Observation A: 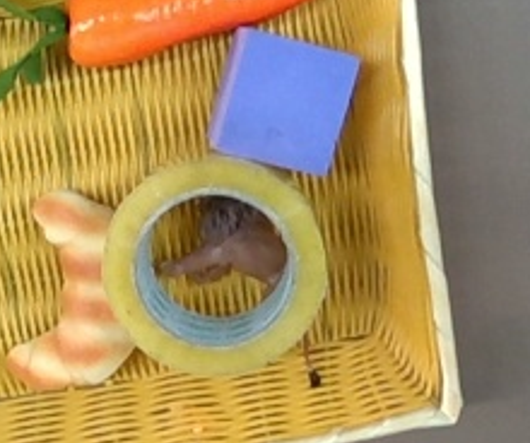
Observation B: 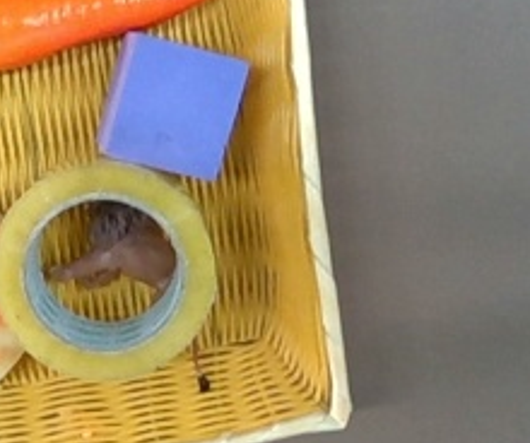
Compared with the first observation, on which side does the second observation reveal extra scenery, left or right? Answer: right
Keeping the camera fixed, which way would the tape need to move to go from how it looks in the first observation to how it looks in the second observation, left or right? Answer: left
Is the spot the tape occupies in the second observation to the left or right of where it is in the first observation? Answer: left
